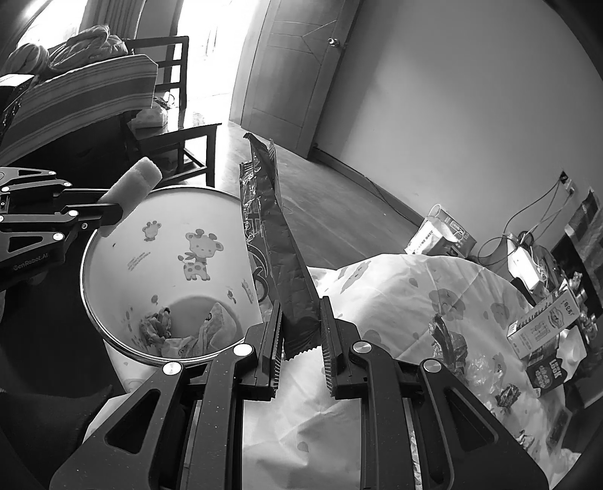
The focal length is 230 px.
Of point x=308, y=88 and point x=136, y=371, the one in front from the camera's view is point x=136, y=371.
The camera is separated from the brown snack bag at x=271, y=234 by 12.5 cm.
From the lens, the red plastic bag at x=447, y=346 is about 14.3 cm away.
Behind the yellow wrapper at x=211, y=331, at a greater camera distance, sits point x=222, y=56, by 197.0 cm.
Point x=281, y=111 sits 165.0 cm from the camera.
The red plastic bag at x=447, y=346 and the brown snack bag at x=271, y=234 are 15.6 cm apart.
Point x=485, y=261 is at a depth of 127.3 cm.
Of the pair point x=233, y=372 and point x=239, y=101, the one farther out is point x=239, y=101.
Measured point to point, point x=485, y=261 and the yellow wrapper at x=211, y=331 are 175.2 cm apart.
